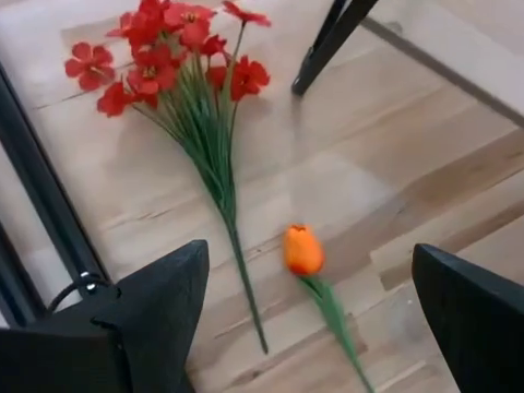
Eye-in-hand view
Is the separation between the orange bloom located at [305, 255] and the tool tip below 11 centimeters? (yes/no)
=> no
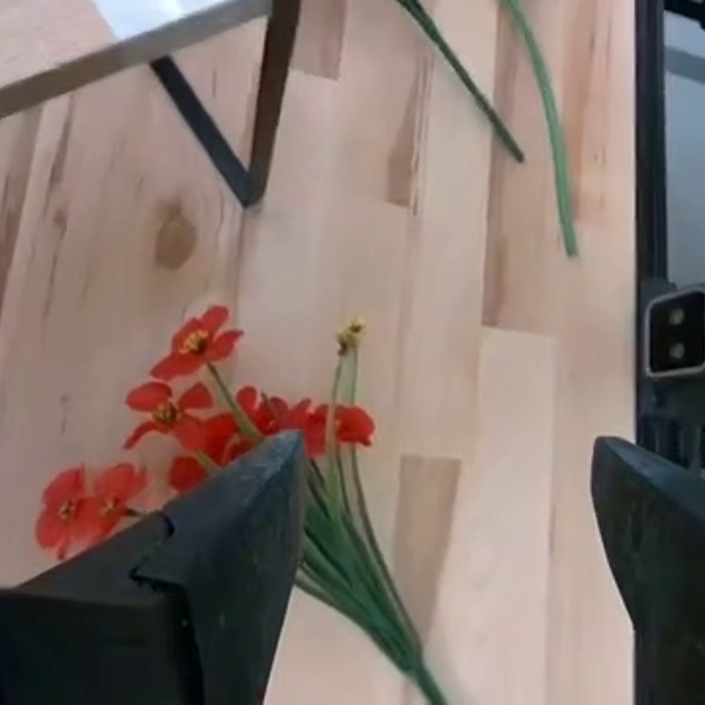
Is the separation between the green stem located at [561, 183] and the tool tip below 64 centimeters? (yes/no)
=> yes
